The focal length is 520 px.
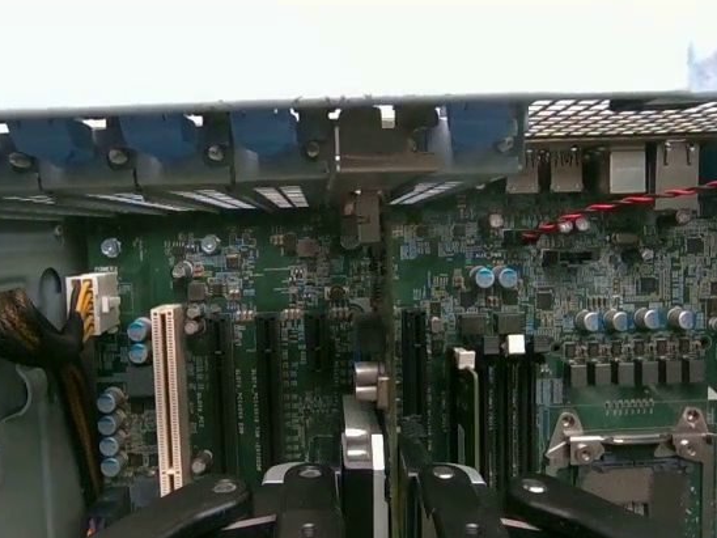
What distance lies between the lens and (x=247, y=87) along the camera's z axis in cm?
6.7

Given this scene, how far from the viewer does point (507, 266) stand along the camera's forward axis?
22.2 centimetres

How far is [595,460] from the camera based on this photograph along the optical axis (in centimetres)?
22.8

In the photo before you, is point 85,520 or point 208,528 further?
point 85,520

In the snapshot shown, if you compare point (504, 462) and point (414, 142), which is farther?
point (504, 462)

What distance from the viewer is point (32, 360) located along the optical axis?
15.1 cm

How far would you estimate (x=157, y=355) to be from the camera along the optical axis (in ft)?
0.668

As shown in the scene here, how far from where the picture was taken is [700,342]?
23.0cm

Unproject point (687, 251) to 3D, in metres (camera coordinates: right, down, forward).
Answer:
(0.143, -0.007, 0.228)

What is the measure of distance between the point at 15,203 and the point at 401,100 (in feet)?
0.373

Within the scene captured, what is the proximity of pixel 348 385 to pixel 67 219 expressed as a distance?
13.4 cm

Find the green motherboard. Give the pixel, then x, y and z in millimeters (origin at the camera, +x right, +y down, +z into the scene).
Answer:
(275, 335), at (-35, 28, 217)

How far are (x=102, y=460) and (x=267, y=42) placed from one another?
207 mm

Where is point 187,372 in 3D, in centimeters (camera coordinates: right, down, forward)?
(-7.2, 4.4, 21.5)

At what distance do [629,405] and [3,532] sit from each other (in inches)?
9.68

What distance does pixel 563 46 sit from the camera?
0.069 m

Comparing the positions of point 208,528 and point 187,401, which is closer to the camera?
point 208,528

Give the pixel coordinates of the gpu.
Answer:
(363, 447)

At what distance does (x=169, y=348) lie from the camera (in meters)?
0.204
